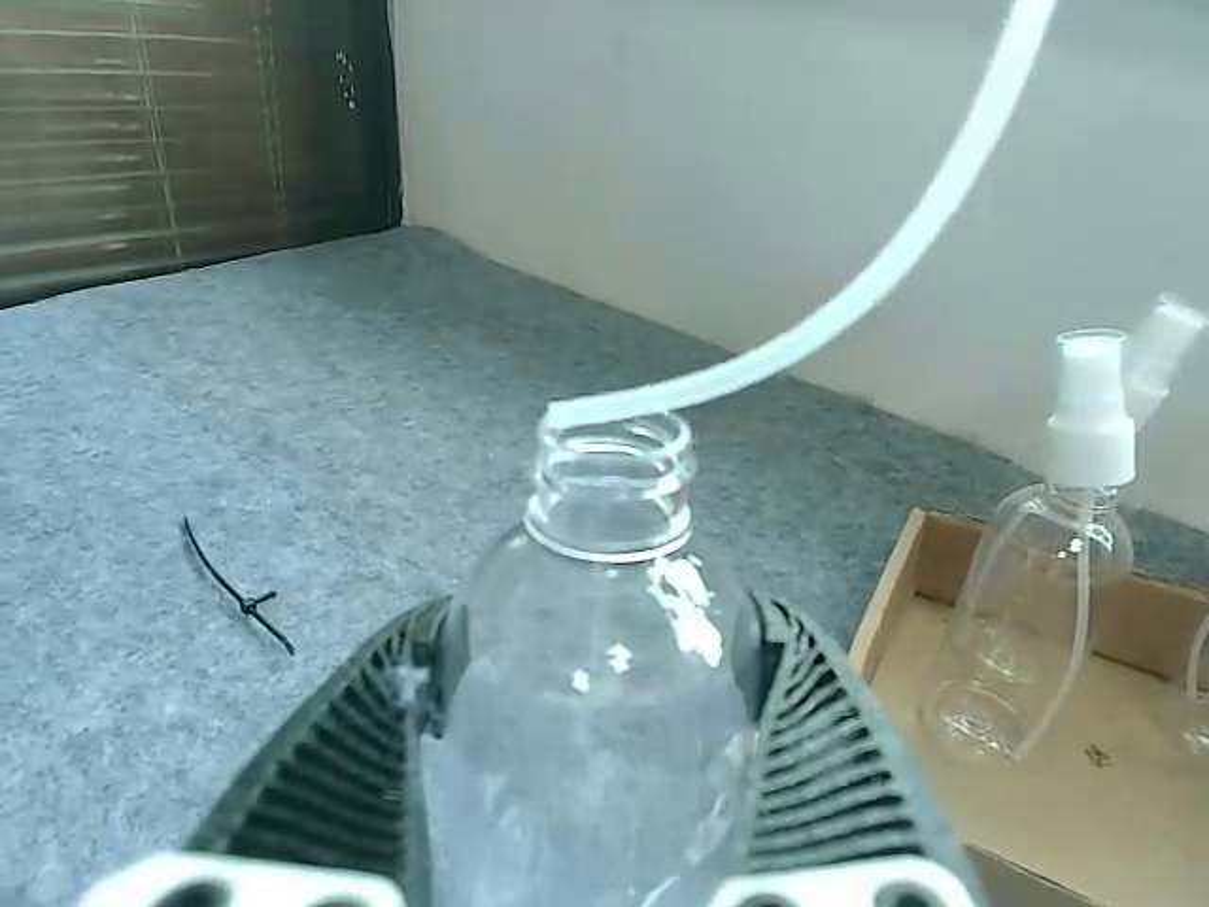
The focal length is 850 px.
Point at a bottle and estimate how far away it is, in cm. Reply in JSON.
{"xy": [586, 764], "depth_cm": 10.5}
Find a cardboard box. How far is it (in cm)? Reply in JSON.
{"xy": [1098, 821], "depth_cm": 26.9}
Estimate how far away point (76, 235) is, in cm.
60.8
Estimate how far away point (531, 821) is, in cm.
10.7
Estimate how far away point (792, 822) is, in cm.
8.6
